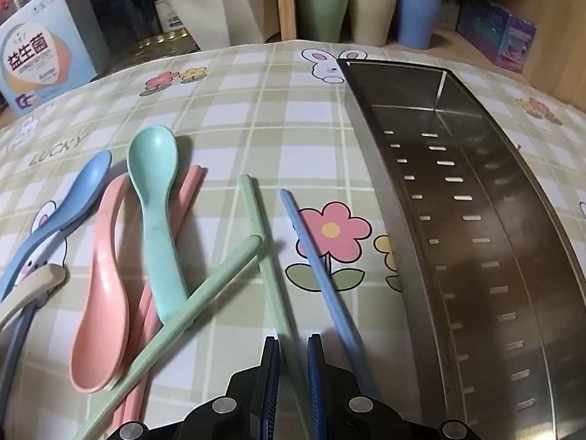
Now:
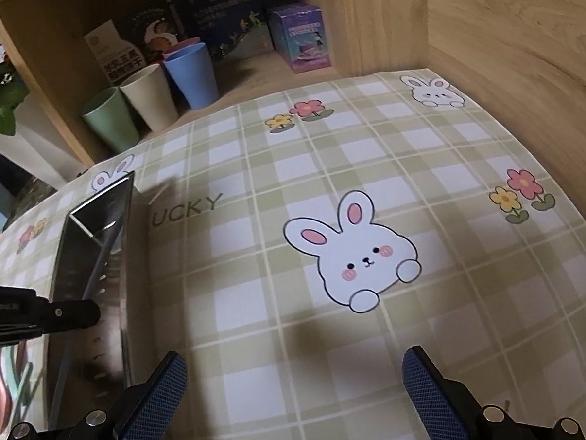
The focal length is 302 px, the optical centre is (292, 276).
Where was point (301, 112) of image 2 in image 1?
[538, 109]
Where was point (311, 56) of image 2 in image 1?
[513, 59]
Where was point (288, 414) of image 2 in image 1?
out of view
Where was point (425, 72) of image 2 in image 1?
out of view
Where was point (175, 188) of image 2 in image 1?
hidden
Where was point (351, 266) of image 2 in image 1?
out of view
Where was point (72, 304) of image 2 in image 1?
moved
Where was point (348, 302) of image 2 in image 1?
out of view
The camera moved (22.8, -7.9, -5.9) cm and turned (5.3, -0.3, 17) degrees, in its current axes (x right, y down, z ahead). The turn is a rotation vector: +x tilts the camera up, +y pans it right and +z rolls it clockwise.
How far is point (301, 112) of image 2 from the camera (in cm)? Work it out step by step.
Match in image 1: (538, 109)
Lens distortion: too large to triangulate
Estimated depth: about 31.3 cm
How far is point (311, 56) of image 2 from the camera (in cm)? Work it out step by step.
Match in image 1: (513, 59)
Lens distortion: too large to triangulate
Estimated depth: about 40.1 cm
